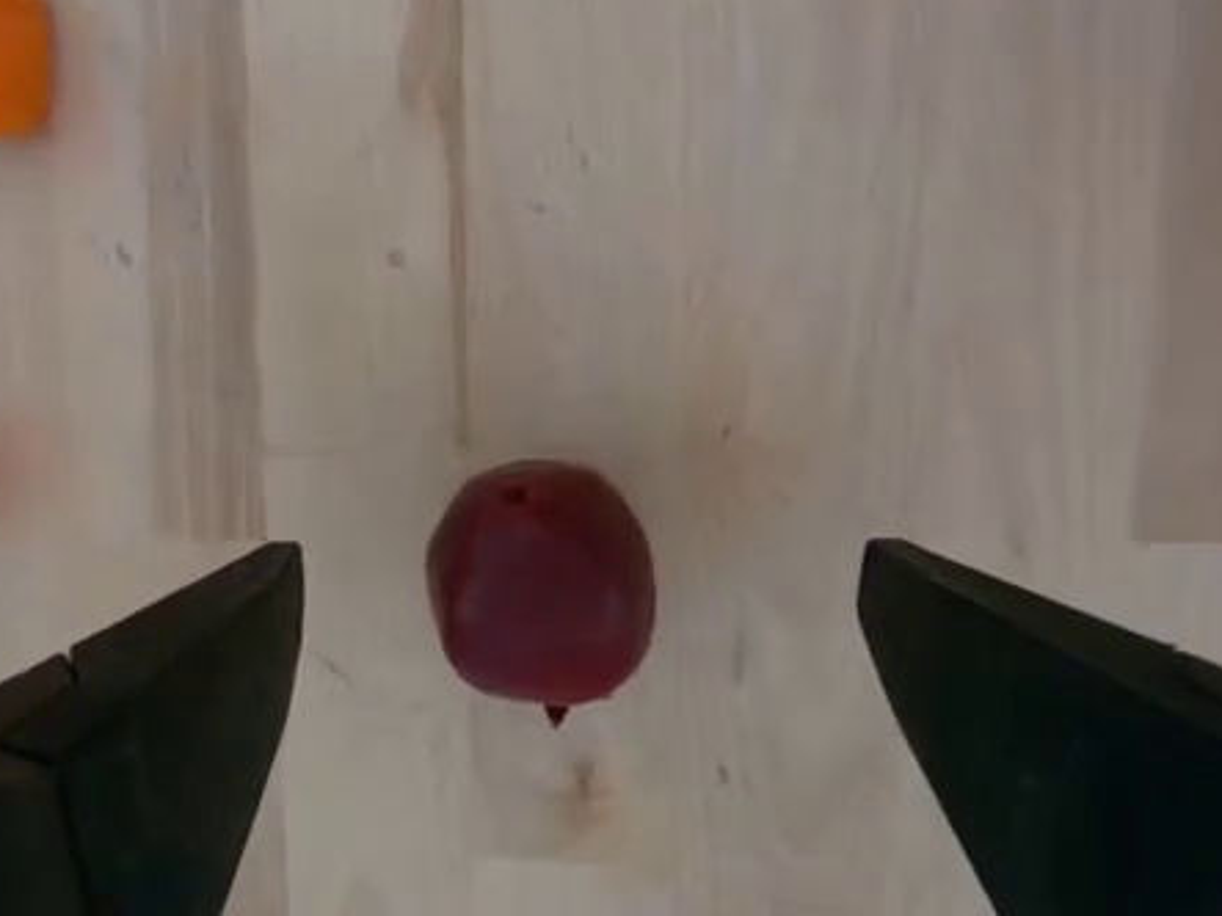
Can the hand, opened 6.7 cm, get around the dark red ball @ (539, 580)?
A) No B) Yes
B
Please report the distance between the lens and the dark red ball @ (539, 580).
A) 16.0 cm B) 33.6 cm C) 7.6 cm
A
